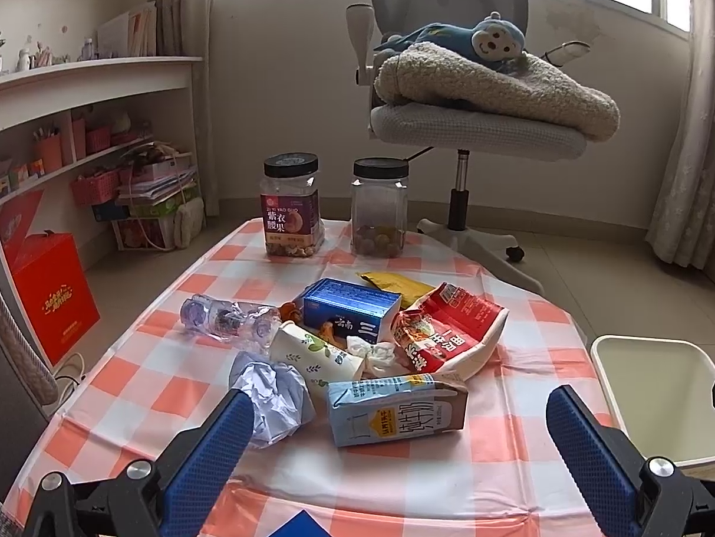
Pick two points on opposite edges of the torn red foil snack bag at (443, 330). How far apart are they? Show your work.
True size ≈ 11.3 cm
Edge pixels: (399, 312), (492, 352)
Size in pixels = √((492 − 399)² + (352 − 312)²) = 101 px
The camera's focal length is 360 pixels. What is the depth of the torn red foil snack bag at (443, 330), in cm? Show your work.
Depth = focal length × true size ÷ size in pixels = 360 × 11.3 ÷ 101 = 40.3 cm
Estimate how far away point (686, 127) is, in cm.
100.6
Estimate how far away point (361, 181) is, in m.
0.568
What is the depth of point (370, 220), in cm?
60.2
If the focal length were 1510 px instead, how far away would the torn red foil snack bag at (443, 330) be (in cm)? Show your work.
Depth = focal length × true size ÷ size in pixels = 1510 × 11.3 ÷ 101 = 168.9 cm
